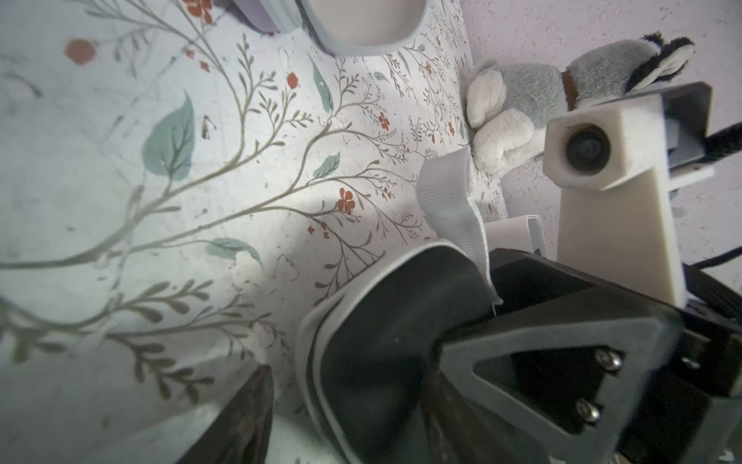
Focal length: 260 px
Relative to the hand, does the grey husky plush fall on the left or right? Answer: My answer: right.
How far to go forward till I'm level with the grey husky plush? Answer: About 13.8 inches.
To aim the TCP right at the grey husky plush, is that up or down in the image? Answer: Up in the wrist-cam view.
